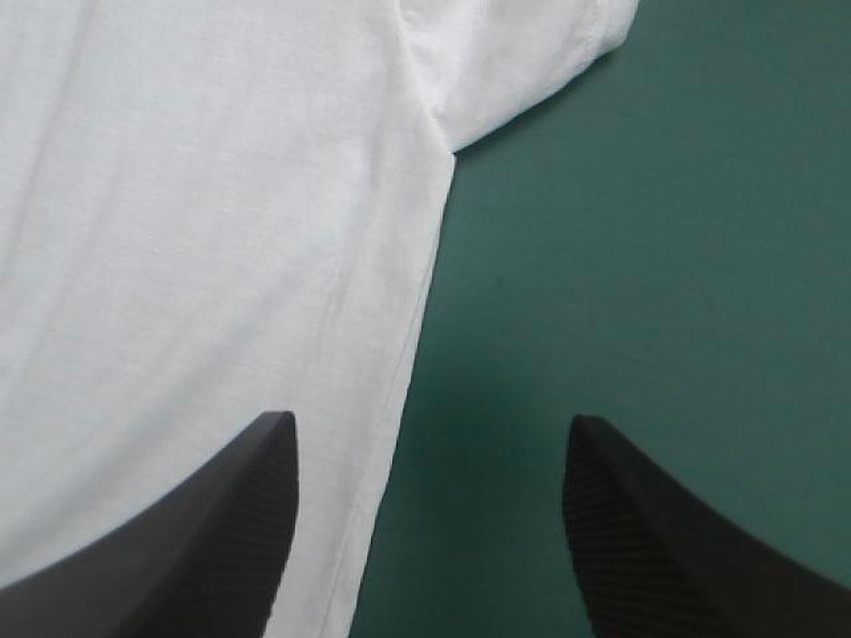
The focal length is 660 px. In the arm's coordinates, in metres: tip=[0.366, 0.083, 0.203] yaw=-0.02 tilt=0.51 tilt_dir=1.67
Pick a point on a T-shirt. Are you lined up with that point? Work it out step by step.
T-shirt: at (226, 169)
Where the gripper would land: (446, 422)
Offset right in the picture ≈ -0.086 m
Offset up in the picture ≈ 0.093 m
Picture right, in the arm's axes = (cos(yaw), sin(yaw)) = (cos(-0.02), sin(-0.02)) = (1.000, -0.020)
Picture up, in the arm's axes = (-sin(yaw), cos(yaw)) = (0.020, 1.000)
Move = offset right · picture right + offset up · picture up = -0.086 · (1.000, -0.020) + 0.093 · (0.020, 1.000) = (-0.084, 0.095) m
Goal = tip + move = (0.366, 0.083) + (-0.084, 0.095) = (0.282, 0.178) m
Length of the move = √((-0.084)² + 0.095²) = 0.127 m
Lined up (within 0.02 m)? 0.127 ≥ 0.02, so no
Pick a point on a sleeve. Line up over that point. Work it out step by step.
Sleeve: at (488, 56)
Where the gripper would land: (446, 422)
Offset right in the picture ≈ 0.014 m
Offset up in the picture ≈ 0.138 m
Picture right, in the arm's axes = (cos(yaw), sin(yaw)) = (cos(-0.02), sin(-0.02)) = (1.000, -0.020)
Picture up, in the arm's axes = (-sin(yaw), cos(yaw)) = (0.020, 1.000)
Move = offset right · picture right + offset up · picture up = 0.014 · (1.000, -0.020) + 0.138 · (0.020, 1.000) = (0.017, 0.138) m
Goal = tip + move = (0.366, 0.083) + (0.017, 0.138) = (0.383, 0.221) m
Length of the move = √(0.017² + 0.138²) = 0.139 m
Already lined up (within 0.02 m)? 0.139 ≥ 0.02, so no
